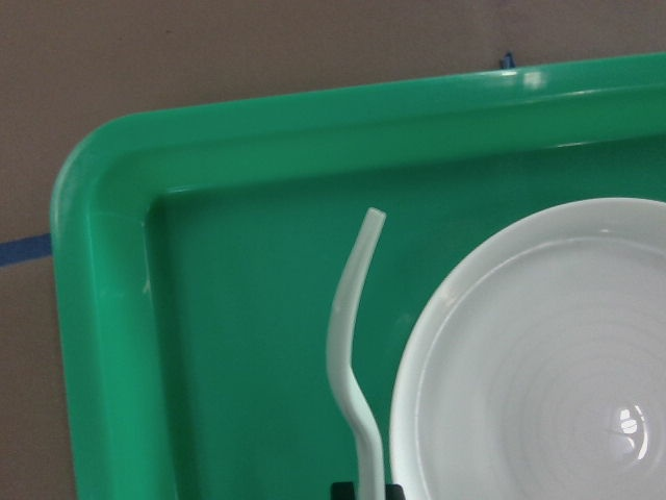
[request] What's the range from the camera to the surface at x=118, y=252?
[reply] 188mm
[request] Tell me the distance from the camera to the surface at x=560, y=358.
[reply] 200mm
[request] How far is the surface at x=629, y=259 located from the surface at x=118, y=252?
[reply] 208mm
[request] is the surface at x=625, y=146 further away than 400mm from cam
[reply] no
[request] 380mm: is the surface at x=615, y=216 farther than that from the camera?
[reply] no
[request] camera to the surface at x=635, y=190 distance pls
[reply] 213mm
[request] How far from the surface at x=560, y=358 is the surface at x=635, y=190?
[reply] 82mm
